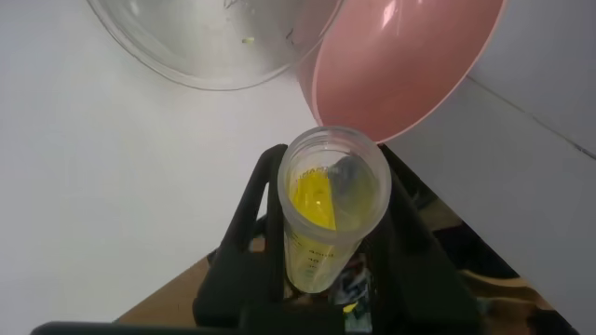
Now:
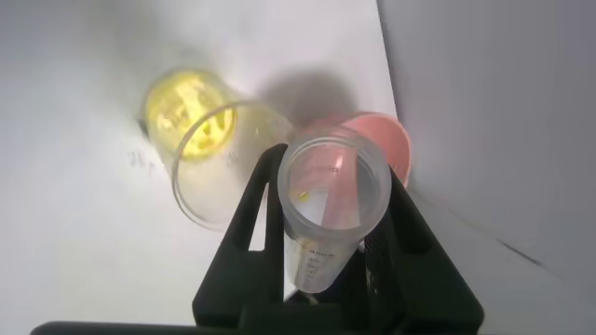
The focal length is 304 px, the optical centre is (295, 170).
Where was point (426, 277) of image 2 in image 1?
on the gripper
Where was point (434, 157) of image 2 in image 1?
[520, 22]
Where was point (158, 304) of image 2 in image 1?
[150, 189]
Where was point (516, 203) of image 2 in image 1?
out of view
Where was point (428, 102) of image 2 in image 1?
out of view
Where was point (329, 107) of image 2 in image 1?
out of view
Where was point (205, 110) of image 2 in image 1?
out of view
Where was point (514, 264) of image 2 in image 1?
[580, 172]
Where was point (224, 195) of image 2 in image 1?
[223, 54]
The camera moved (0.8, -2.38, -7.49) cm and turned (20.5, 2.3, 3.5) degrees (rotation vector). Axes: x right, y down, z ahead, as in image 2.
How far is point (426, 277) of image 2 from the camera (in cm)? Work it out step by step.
In image 1: it moves with the camera, so can't triangulate
Depth ≈ 7.4 cm
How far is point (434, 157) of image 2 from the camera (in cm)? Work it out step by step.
In image 1: (520, 22)
Lens distortion: small
Corrected for the turn = (520, 22) rotated by (-20.5, -2.3, -3.5) degrees = (475, 132)
Shift in x = 475 - 434 = 41 px
Pixels from centre = 475 - 295 = 180 px
Depth = (focal length * move right - pixels from centre * move ahead) / shift = (304 * 0.8 - 180 * (-7.49)) / 41 = (243.2 - (-1348.2)) / 41 = 1591.4 / 41 = 38.8 cm
